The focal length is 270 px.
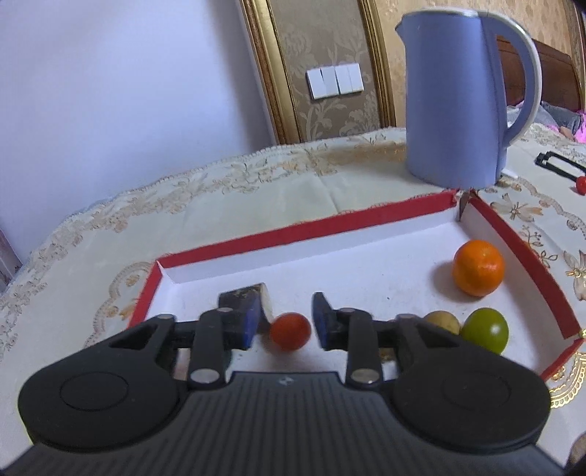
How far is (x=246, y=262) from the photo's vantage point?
253 mm

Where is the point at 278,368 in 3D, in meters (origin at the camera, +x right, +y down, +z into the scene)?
(-0.005, 0.093, 0.169)

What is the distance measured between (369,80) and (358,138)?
1.286 ft

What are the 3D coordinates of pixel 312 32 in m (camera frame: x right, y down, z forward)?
(0.076, -0.576, 0.634)

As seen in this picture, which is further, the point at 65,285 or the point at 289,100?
the point at 289,100

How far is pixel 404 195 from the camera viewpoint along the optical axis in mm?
313

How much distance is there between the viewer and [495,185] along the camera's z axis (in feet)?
0.943

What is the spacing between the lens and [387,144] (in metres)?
0.459

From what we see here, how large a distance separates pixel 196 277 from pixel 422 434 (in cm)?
24.9

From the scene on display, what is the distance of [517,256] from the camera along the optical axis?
162mm

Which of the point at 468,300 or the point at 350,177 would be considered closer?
the point at 468,300

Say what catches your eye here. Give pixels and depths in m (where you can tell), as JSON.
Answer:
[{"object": "lace tablecloth", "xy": [220, 190]}, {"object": "red-walled tray", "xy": [403, 211], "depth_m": 0.238}, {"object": "blue kettle", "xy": [458, 95], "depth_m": 0.238}, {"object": "green fruit", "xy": [485, 330], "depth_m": 0.122}, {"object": "small brown fruit", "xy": [443, 320]}, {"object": "small red tomato", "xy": [290, 331], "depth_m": 0.162}]

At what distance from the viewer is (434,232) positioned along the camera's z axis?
238 millimetres

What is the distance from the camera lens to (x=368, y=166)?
39.6cm

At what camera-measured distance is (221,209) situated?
0.380 meters

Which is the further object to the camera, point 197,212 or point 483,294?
point 197,212

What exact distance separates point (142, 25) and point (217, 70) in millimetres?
303

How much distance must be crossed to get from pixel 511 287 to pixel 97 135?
40.12 inches
